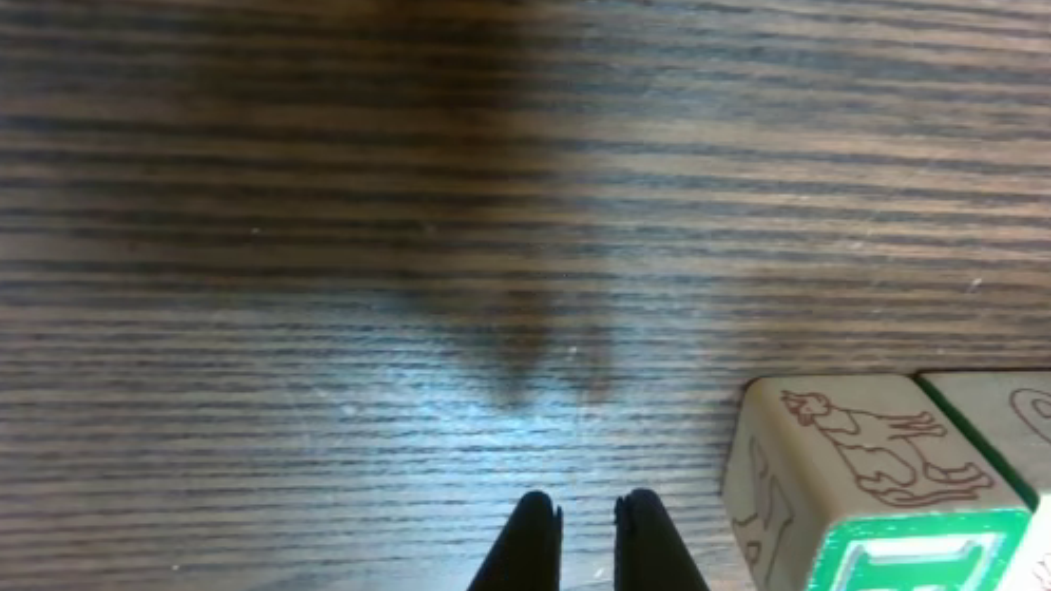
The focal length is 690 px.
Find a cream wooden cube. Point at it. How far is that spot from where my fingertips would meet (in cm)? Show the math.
Where the fingertips would meet: at (573, 529), depth ≈ 9.5 cm
Cream wooden cube: at (878, 516), depth ≈ 8.7 cm
Ahead = object depth - fingertip depth = 8.7 - 9.5 = -0.8 cm
Right of the fingertips ≈ 3.9 cm
Down from the fingertips ≈ -0.5 cm
Total distance = sqrt(ahead^2 + right^2 + down^2) = sqrt((-0.8)^2 + 3.9^2 + (-0.5)^2) = 4.0 cm
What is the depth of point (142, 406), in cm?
9.8
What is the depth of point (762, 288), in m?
0.103
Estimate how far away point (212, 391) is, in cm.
9.8
